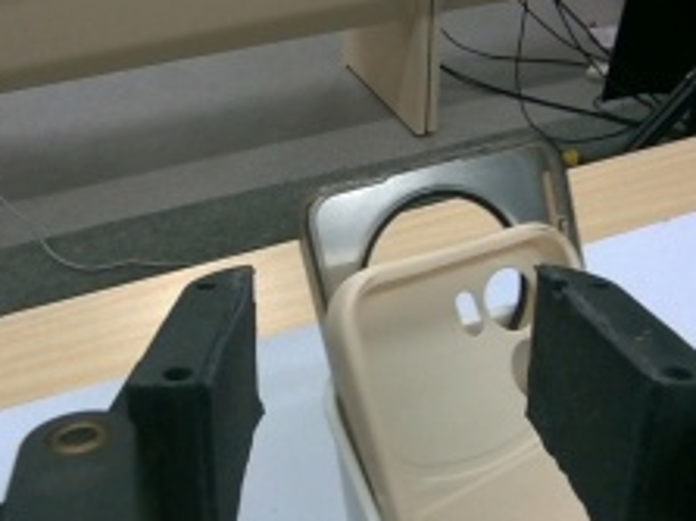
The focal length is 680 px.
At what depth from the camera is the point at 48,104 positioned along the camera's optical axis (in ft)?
6.95

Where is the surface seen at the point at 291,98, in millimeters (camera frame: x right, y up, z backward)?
(-171, 491, -2058)

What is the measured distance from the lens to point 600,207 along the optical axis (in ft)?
1.46

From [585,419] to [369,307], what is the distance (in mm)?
85

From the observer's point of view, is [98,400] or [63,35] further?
[63,35]

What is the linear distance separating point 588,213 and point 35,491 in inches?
16.72

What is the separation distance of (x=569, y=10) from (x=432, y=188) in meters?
1.58

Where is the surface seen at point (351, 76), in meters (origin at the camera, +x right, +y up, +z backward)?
(0.008, 0.582, -2.155)

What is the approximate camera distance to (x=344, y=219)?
17.5 cm

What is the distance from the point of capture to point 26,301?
139.8 centimetres

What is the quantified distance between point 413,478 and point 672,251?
0.27 metres

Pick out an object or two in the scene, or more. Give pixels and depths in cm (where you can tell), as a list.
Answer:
- beige soft phone case (460, 413): 17.8 cm
- grey-rimmed phone case (429, 204)

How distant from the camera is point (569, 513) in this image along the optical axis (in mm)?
186

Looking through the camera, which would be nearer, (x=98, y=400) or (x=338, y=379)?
(x=338, y=379)

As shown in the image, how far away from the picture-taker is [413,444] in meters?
0.17

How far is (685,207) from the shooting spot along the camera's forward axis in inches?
17.35

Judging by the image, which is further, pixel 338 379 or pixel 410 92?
pixel 410 92

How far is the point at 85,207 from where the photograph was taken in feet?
5.43
